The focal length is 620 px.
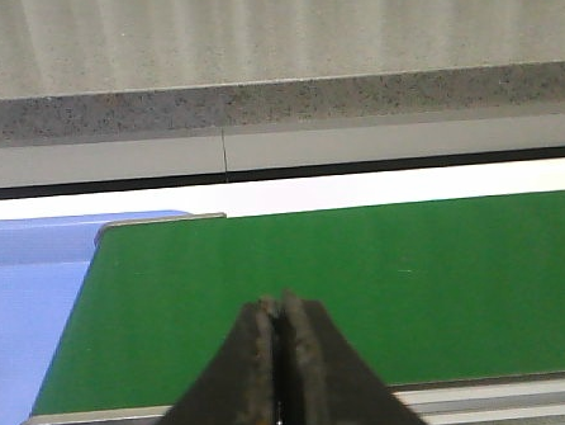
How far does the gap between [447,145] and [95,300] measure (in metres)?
0.364

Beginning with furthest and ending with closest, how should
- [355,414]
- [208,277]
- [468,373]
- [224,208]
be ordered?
[224,208]
[208,277]
[468,373]
[355,414]

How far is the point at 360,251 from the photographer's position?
33.9 cm

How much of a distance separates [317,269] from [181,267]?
2.90 inches

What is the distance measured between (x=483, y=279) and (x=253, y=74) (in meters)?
0.303

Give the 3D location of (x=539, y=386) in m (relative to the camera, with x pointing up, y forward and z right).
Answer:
(-0.068, 0.250, 0.101)

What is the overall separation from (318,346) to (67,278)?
1.237 feet

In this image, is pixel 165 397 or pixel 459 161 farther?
pixel 459 161

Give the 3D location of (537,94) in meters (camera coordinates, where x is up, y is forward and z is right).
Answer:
(0.102, 0.542, 0.221)

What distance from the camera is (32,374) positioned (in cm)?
36.2

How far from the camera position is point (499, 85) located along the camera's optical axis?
21.05 inches

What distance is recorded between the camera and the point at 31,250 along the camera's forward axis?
45.4 centimetres

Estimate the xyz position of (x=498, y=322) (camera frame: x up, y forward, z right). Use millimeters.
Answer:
(-49, 282, 97)

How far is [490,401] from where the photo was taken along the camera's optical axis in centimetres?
24.9

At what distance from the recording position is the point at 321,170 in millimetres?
568

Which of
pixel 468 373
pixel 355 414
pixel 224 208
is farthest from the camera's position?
pixel 224 208

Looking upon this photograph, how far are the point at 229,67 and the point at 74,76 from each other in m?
0.141

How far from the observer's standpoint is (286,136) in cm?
54.9

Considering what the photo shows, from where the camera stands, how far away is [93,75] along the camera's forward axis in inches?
22.07

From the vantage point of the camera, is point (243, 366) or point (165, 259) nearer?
point (243, 366)

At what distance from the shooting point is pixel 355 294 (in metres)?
0.306

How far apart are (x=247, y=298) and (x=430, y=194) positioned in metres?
0.248

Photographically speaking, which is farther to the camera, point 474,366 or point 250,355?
point 474,366
